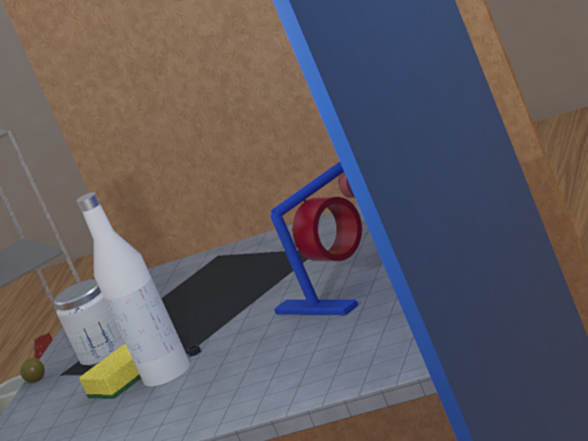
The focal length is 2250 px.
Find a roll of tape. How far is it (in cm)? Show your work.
Pixel: (310, 231)
Edges: (292, 229), (361, 229)
Size in pixels = 361 - 292 = 69 px
True size ~ 10.6 cm
Depth = focal length * true size / size in pixels = 2250 * 10.6 / 69 = 345.7 cm
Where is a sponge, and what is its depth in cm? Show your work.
Pixel: (111, 376)
Edges: (87, 394), (132, 361)
Size in pixels = sqrt((132 - 87)**2 + (394 - 361)**2) = 56 px
True size ~ 8.7 cm
Depth = focal length * true size / size in pixels = 2250 * 8.7 / 56 = 349.6 cm
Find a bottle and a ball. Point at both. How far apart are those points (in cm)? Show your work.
Bottle: pixel (133, 300), depth ~ 331.7 cm
Ball: pixel (32, 370), depth ~ 357.3 cm
Difference across the image ~ 21.5 cm
Depth difference = 357.3 - 331.7 = 25.6 cm
Distance = sqrt(difference across the image**2 + depth difference**2) = sqrt(21.5**2 + 25.6**2) = 33.4 cm
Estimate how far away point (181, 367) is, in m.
3.364
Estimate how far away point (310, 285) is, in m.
3.369
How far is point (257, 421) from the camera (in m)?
3.079
